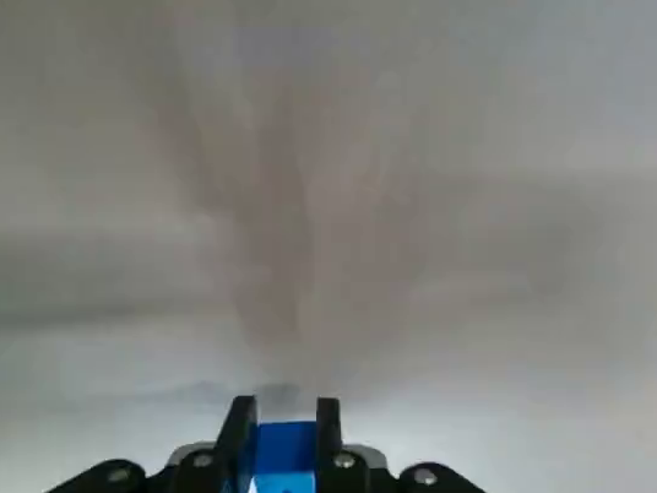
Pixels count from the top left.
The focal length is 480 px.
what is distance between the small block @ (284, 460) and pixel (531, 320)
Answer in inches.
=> about 3.6 inches
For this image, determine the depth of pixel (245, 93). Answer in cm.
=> about 13.1 centimeters
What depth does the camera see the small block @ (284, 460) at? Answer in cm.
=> about 13.8 centimeters
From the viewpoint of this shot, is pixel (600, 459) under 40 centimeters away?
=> yes
